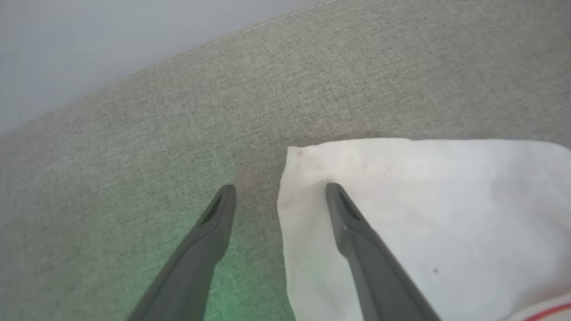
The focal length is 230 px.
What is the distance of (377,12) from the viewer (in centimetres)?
13.9

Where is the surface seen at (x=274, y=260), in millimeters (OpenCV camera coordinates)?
(-5, 47, 108)

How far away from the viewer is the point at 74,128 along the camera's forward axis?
13.0 centimetres

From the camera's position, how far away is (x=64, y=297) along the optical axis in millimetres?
112

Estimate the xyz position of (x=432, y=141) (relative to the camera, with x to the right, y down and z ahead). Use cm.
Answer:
(7.1, -0.9, 10.9)

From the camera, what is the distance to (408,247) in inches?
4.00

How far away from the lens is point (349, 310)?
0.098m

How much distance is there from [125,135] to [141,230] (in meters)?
0.053

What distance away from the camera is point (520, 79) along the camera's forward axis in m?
0.117

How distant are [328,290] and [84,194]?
134 mm

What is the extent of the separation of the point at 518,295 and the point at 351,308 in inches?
3.01

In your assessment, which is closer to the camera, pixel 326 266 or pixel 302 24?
pixel 326 266

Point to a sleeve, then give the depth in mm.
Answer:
(430, 214), 104 mm

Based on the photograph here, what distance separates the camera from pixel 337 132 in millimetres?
117

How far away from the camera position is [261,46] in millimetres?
137

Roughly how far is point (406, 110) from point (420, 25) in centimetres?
6.1
